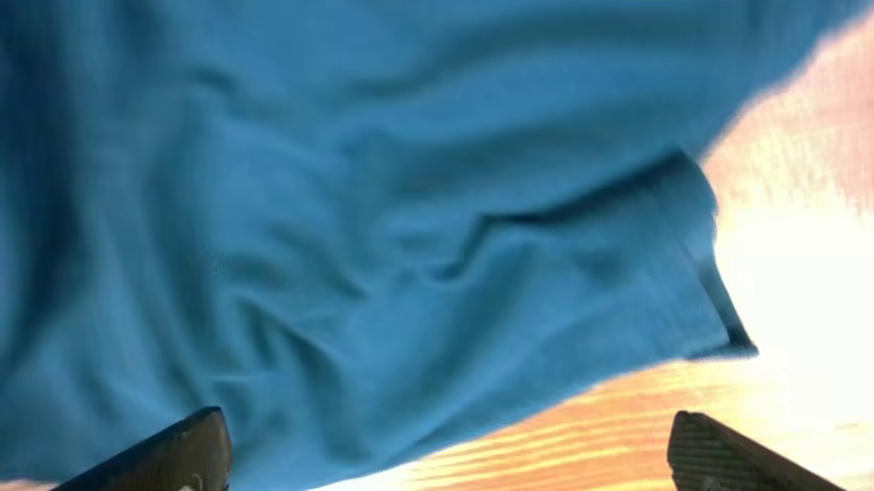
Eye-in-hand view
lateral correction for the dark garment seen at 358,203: left
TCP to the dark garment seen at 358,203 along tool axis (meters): 0.13
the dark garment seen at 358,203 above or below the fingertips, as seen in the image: above
